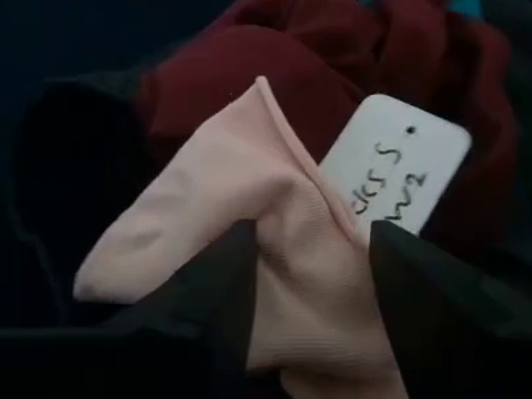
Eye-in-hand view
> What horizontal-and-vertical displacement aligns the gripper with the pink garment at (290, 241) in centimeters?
0.7cm left; 0.1cm up
